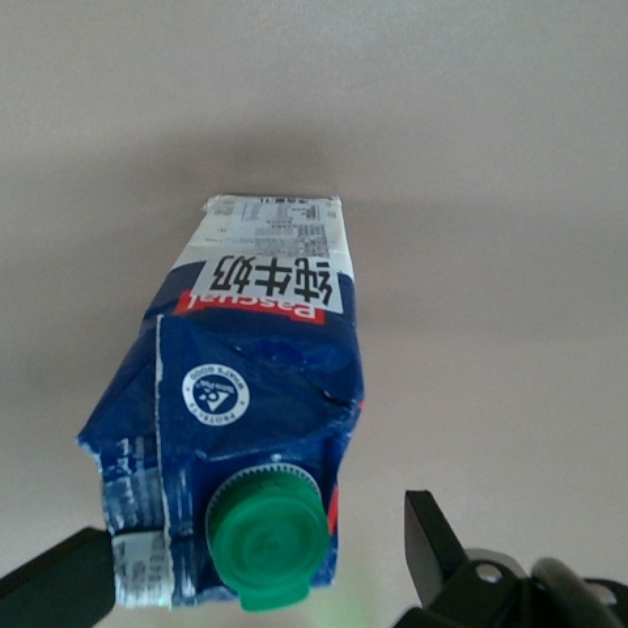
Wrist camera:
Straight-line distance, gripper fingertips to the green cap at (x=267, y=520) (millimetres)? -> Roughly 45 millimetres.
